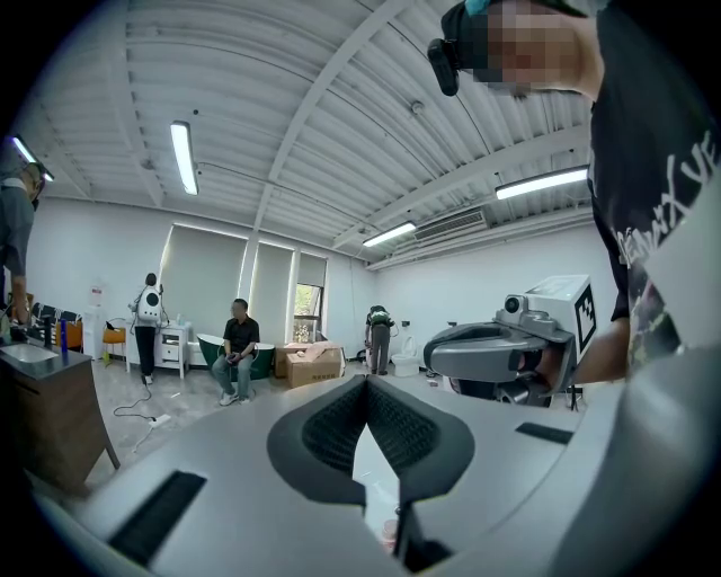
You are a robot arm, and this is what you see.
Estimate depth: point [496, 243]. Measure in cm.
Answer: 274 cm or so.
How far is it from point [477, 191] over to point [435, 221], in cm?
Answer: Approximately 95 cm.
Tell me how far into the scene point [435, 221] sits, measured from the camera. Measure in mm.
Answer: 2949 mm or so.
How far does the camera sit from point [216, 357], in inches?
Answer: 81 in or so.
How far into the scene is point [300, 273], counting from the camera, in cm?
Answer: 407 cm or so.
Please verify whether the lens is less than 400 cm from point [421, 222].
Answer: yes
